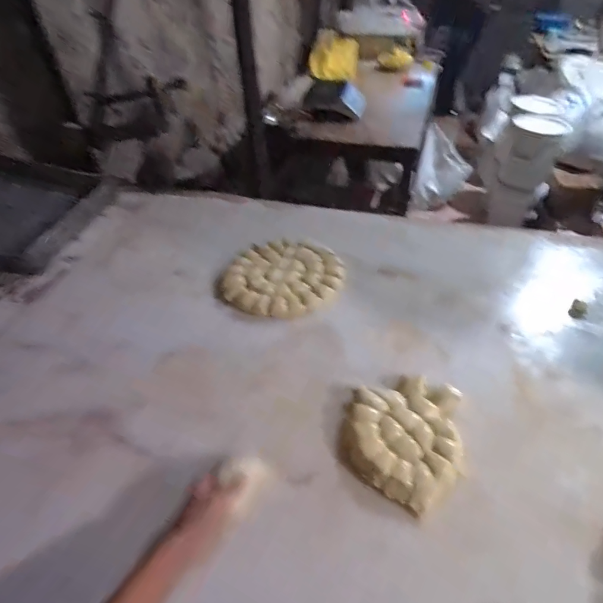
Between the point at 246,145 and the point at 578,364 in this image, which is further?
the point at 246,145

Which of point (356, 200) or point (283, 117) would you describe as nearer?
point (283, 117)

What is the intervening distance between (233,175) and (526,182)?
5.869 ft

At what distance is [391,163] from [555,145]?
0.98m

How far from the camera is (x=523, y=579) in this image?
47.1 centimetres

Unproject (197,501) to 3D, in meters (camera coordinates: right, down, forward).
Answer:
(-0.135, 0.265, 0.511)

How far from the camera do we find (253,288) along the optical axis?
0.92m

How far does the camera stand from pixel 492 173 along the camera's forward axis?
2479mm

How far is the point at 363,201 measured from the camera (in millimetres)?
2251

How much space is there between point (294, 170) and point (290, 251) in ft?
4.34

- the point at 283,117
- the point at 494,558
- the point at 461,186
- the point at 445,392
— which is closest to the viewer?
the point at 494,558

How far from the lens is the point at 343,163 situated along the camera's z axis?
218.9 cm

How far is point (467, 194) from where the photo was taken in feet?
8.54

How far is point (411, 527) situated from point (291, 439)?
23.1 centimetres

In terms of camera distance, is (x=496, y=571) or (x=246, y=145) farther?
(x=246, y=145)

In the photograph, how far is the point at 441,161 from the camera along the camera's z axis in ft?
8.35

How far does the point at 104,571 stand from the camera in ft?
2.00

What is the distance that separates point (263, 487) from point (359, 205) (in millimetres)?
1938

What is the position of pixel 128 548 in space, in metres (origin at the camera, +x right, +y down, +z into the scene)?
(-0.274, 0.397, 0.629)

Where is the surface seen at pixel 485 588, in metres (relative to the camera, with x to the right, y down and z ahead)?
(0.236, 0.365, 0.458)

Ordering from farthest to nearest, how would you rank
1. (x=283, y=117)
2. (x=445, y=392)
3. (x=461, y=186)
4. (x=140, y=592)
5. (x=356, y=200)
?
(x=461, y=186), (x=356, y=200), (x=283, y=117), (x=445, y=392), (x=140, y=592)

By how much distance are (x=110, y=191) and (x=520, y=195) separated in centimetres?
231.5

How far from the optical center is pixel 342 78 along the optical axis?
250.1 cm
